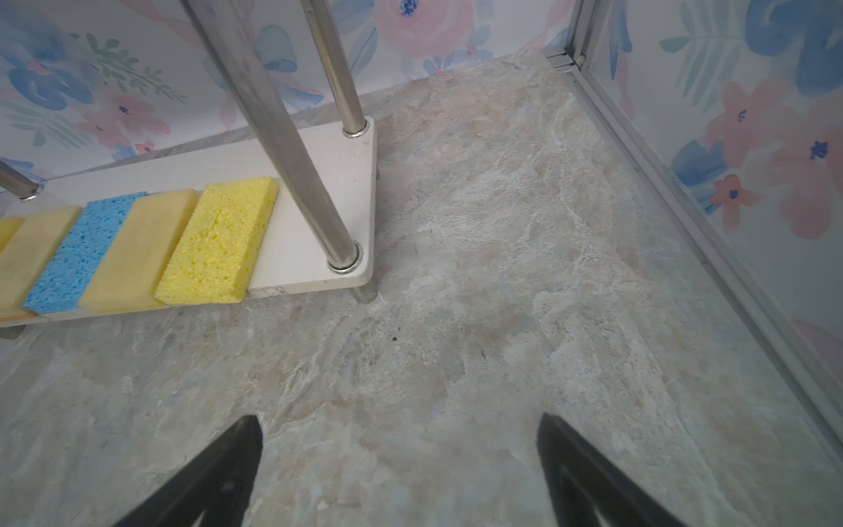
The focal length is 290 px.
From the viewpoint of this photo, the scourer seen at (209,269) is 248mm away.
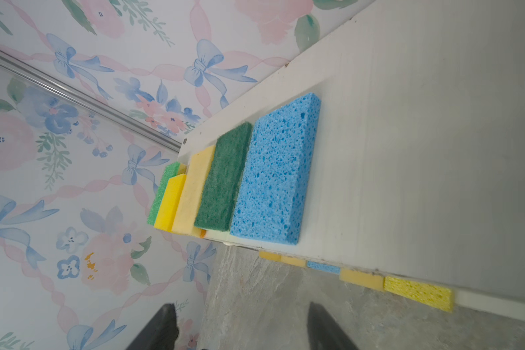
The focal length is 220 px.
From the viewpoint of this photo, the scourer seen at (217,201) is 250mm away.
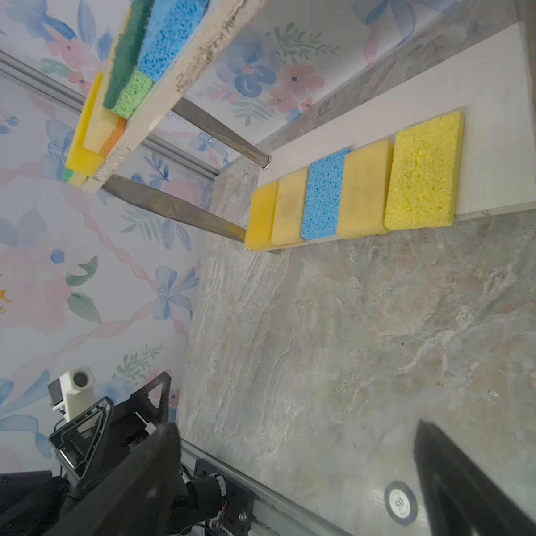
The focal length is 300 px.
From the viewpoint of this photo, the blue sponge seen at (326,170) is 465mm away.
